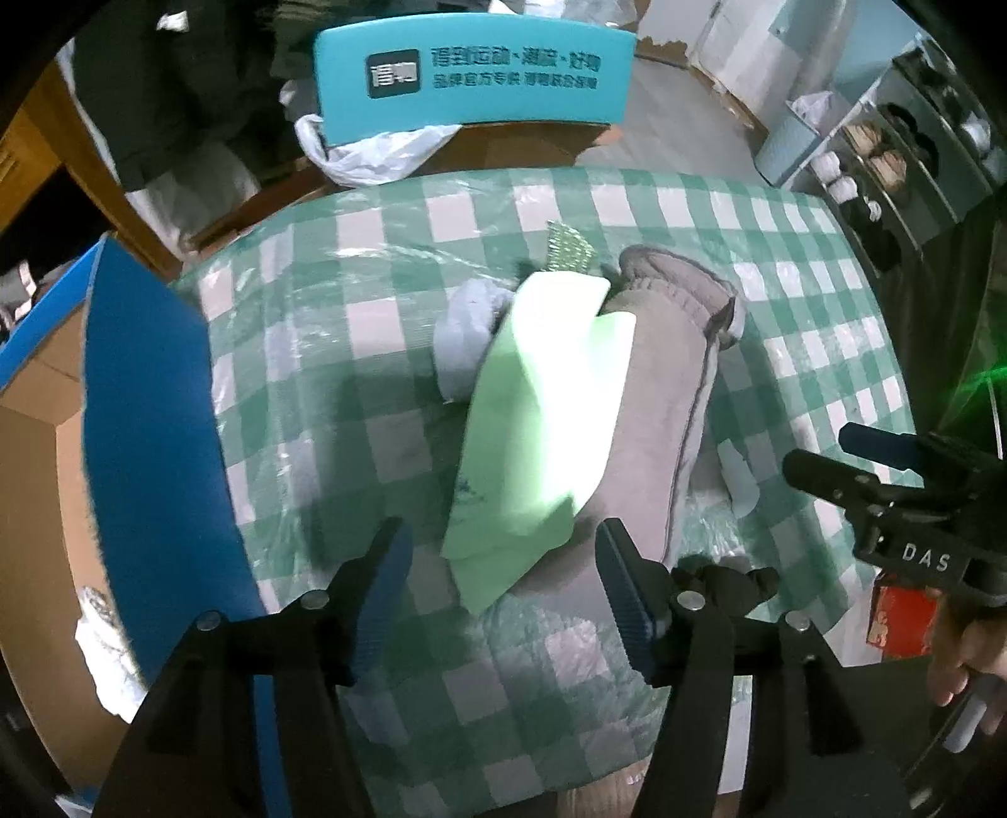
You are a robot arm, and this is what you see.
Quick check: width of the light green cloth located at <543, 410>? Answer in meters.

approx. 0.062 meters

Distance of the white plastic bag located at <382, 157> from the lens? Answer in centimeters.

approx. 30.7 centimeters

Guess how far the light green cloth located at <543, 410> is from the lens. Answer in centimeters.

approx. 14.6 centimeters

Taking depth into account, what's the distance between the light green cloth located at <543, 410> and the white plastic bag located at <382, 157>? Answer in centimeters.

approx. 33.6 centimeters

